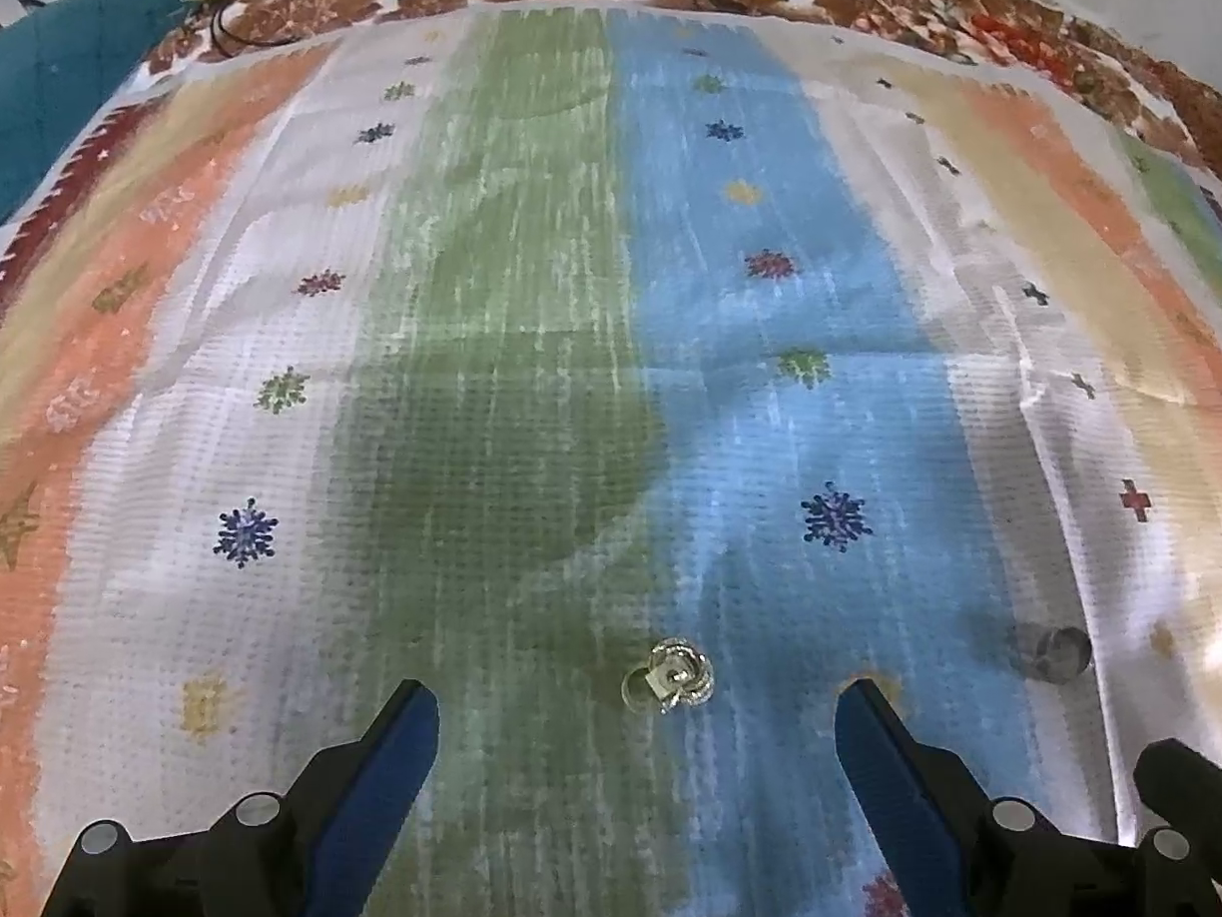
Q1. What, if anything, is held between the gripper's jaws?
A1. Nothing

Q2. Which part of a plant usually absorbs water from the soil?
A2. The roots usually absorb water from the soil.

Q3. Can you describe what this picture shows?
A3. An open gripper with blue-lined jaws is above a colourful striped cloth with small printed motifs, on which a small shiny ornament and a clear round object lie.

Q4. Does the silver flower-shaped jewel at column 671, row 672 measure less than 2.4 in from side to side? (Y/N)
A4. Y

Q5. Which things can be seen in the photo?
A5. Striped cloth, small shiny ornament, clear round object, gripper jaws, floral fabric

